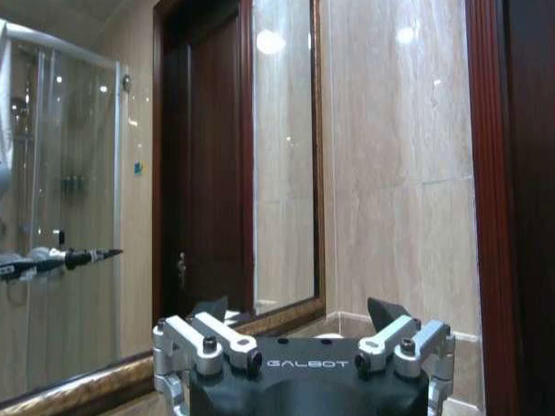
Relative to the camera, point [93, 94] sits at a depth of 184.2 centimeters.
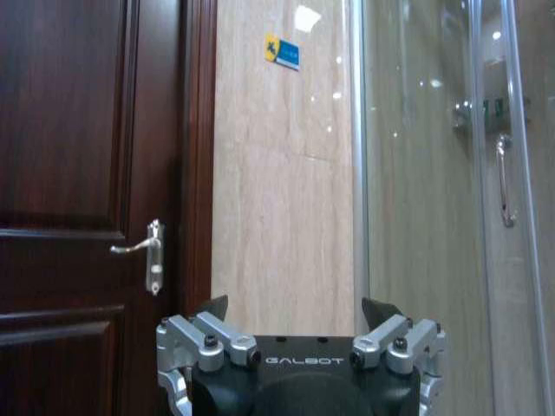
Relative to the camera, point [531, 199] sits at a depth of 59.1 centimeters.
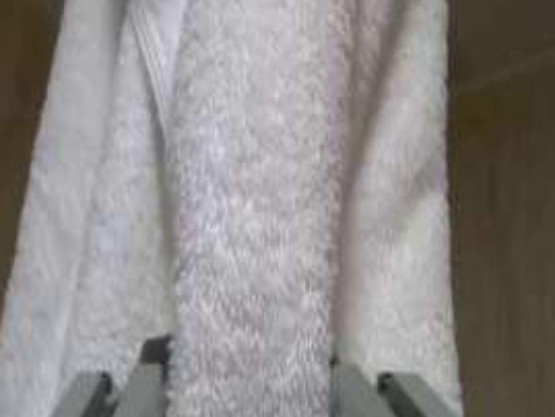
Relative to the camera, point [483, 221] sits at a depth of 107.4 centimeters.
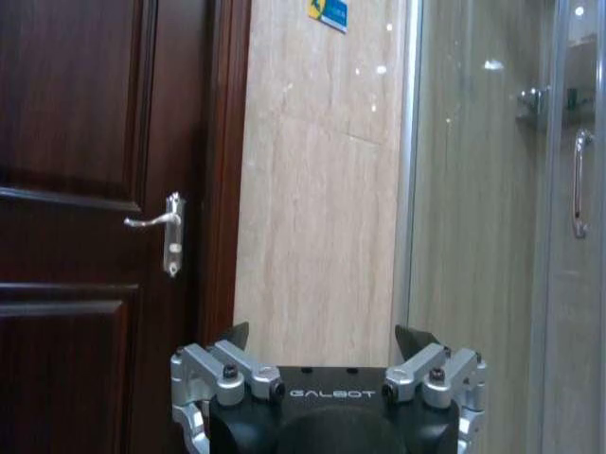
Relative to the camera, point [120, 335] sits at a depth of 66.6 centimeters.
